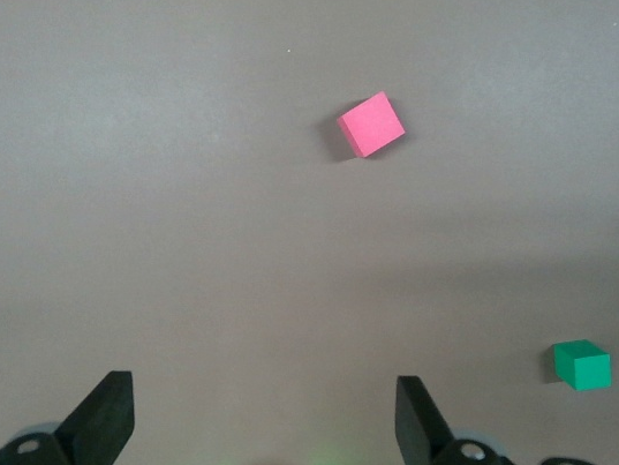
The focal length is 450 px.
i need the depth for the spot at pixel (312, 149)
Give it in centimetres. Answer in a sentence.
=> In this image, the depth of the spot at pixel (312, 149) is roughly 61.9 cm.
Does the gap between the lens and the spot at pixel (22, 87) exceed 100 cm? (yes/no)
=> No
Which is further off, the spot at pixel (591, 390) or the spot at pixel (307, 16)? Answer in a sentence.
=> Out of the spot at pixel (591, 390) and the spot at pixel (307, 16), the one further from the camera is the spot at pixel (591, 390).
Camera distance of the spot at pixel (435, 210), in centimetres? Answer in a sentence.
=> The distance from the camera to the spot at pixel (435, 210) is 63.9 cm.
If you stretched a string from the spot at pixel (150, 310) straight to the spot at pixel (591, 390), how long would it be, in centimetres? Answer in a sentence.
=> distance from the spot at pixel (150, 310) to the spot at pixel (591, 390) is roughly 68.0 cm
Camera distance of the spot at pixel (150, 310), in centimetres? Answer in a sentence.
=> The scene depth at the spot at pixel (150, 310) is 64.9 cm.
